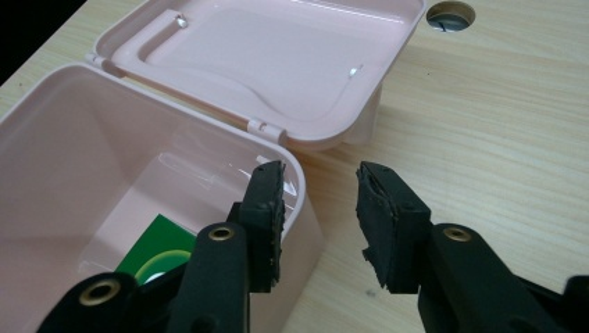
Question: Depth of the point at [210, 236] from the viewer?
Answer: Somewhere near 6.8 cm.

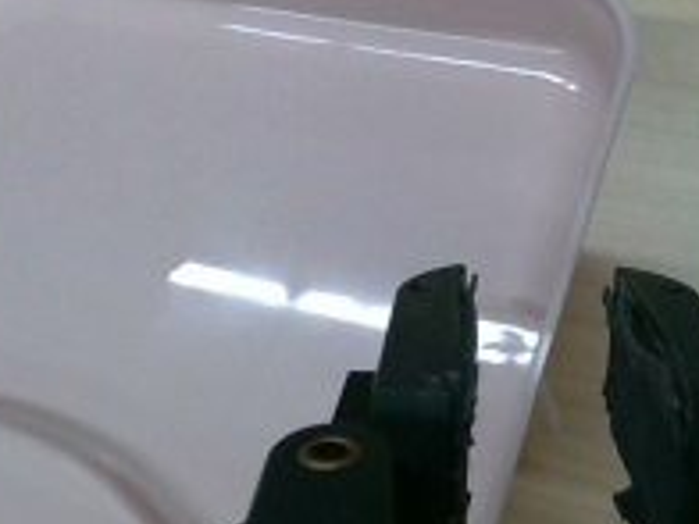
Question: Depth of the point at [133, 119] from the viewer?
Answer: Somewhere near 27.7 cm.

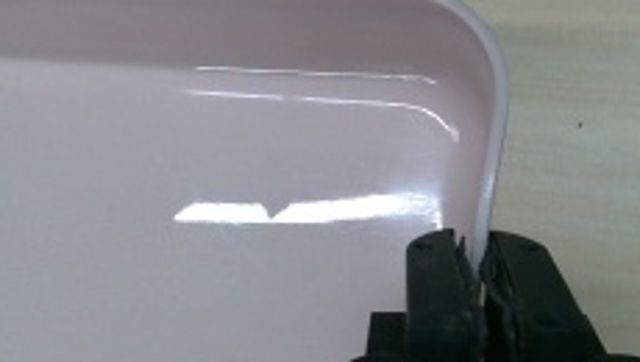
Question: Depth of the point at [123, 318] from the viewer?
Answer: Somewhere near 19.5 cm.

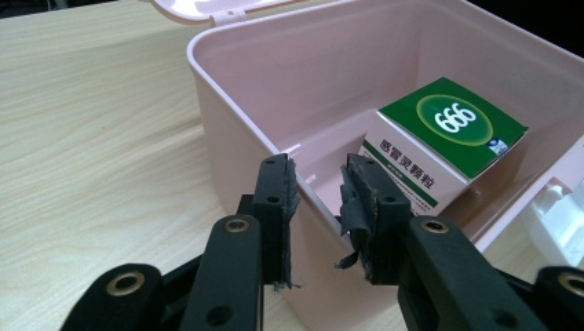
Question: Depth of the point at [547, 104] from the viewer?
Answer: Somewhere near 21.3 cm.

